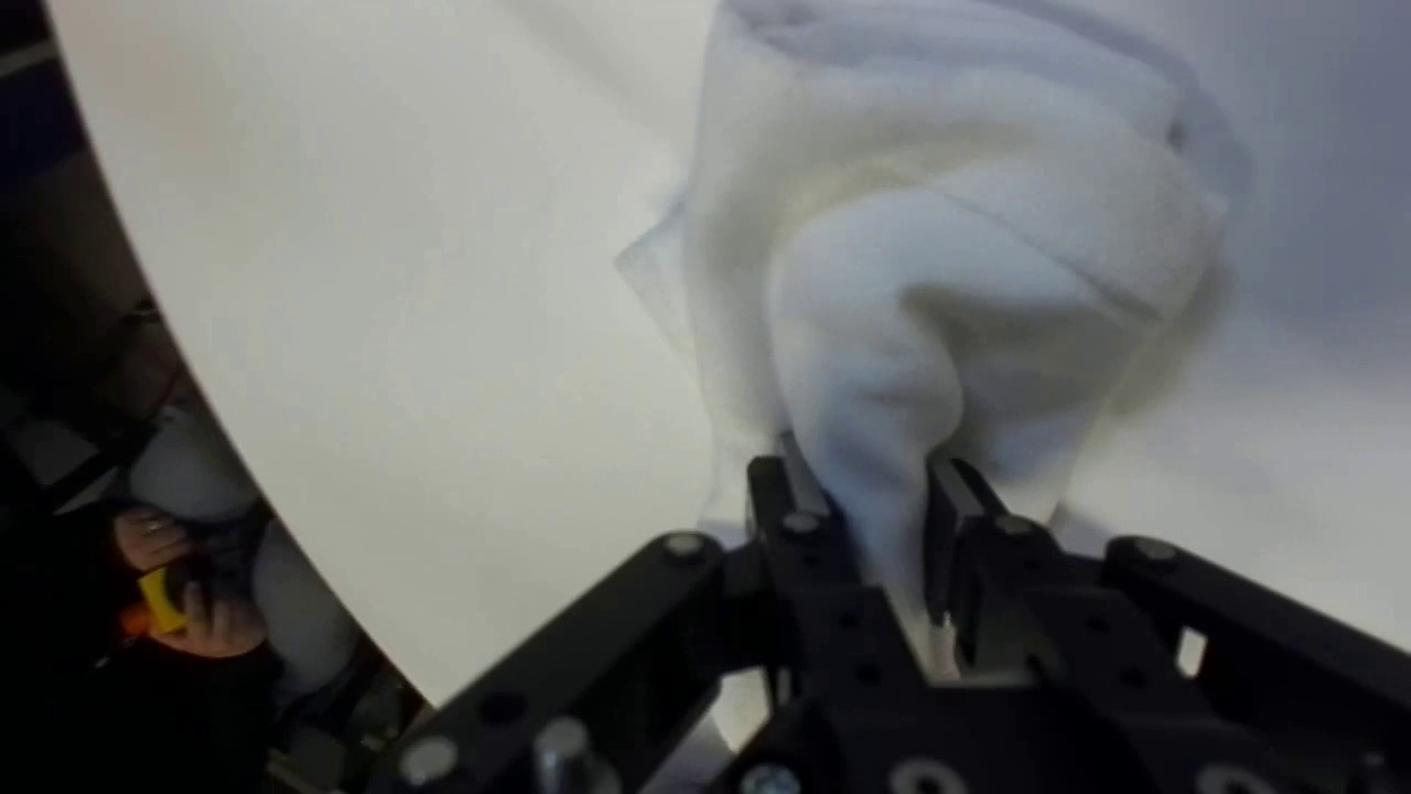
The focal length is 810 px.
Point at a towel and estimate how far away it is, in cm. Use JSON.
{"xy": [923, 255], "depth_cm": 14.0}
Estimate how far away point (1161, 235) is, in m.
0.14
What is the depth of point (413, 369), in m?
0.25
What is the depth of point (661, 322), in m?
0.19
